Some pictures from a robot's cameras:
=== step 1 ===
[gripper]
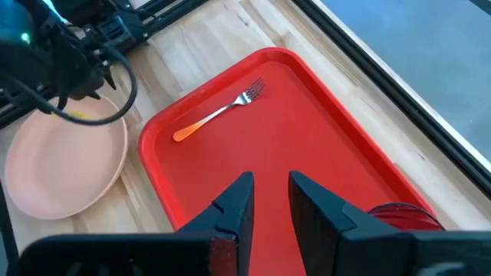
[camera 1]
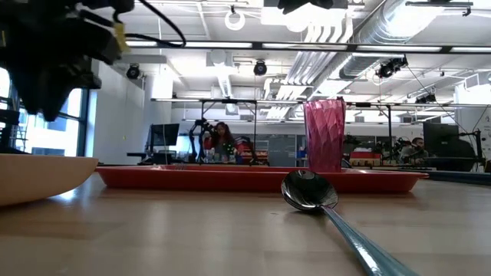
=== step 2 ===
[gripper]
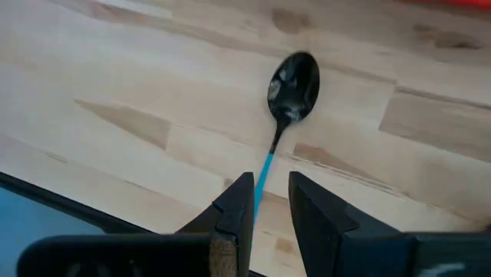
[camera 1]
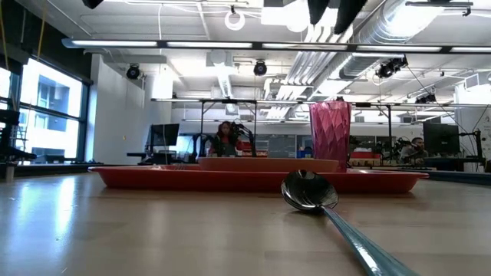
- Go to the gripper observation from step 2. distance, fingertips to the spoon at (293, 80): 4.8 inches
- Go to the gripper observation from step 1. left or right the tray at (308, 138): Right
